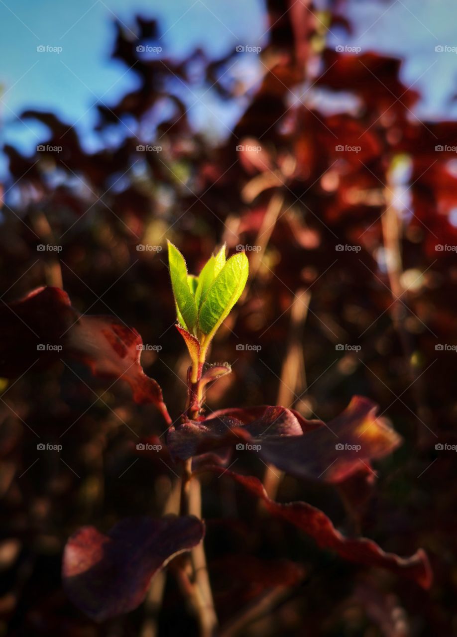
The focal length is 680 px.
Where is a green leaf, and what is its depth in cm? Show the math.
Position in the image: (181, 289)
Endpoints: (169, 241), (190, 331)
Size in the image = sqrt((190 - 169)**2 + (331 - 241)**2) = 92 px
True size ~ 2.2 cm
Depth = focal length * true size / size in the image = 680 * 2.2 / 92 = 16.3 cm
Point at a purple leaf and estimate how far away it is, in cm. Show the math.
Position in the image: (123, 562)
Endpoints: (67, 593), (199, 520)
Size in the image = sqrt((199 - 67)**2 + (593 - 520)**2) = 151 px
True size ~ 3.5 cm
Depth = focal length * true size / size in the image = 680 * 3.5 / 151 = 15.8 cm
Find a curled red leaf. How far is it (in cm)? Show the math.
Position in the image: (293, 438)
Endpoints: (169, 434), (398, 442)
Size in the image = sqrt((398 - 169)**2 + (442 - 434)**2) = 229 px
True size ~ 5.1 cm
Depth = focal length * true size / size in the image = 680 * 5.1 / 229 = 15.1 cm
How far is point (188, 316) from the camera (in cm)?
16.4
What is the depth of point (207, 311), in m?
0.16
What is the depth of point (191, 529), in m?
0.16
